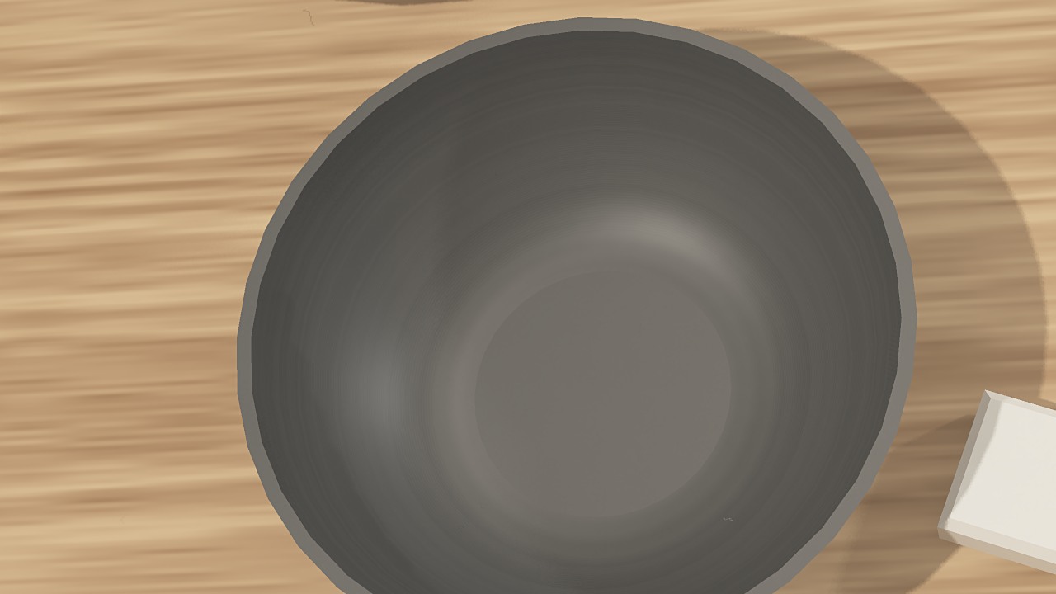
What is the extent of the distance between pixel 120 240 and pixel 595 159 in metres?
0.110

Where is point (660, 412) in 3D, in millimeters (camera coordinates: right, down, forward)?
(27, 24, 571)

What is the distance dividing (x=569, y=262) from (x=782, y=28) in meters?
0.071

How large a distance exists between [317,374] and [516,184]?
0.196ft

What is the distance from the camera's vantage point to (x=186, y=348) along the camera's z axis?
60.1 cm

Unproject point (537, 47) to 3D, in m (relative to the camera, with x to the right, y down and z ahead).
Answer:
(0.002, -0.051, 0.566)

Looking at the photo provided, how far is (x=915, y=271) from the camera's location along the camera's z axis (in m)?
0.575

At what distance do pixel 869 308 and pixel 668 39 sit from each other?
2.68 inches

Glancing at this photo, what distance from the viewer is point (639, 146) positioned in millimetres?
579

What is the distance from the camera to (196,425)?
59.4 centimetres

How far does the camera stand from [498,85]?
0.573 metres

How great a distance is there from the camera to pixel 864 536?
557 millimetres

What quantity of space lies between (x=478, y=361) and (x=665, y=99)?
0.068m

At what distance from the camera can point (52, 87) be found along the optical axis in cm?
63.1

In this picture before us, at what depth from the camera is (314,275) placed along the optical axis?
0.569 metres

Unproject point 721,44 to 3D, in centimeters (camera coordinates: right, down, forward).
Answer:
(3.9, -5.1, 55.5)

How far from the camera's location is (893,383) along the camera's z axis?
523 mm

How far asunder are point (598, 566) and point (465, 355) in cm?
5.6
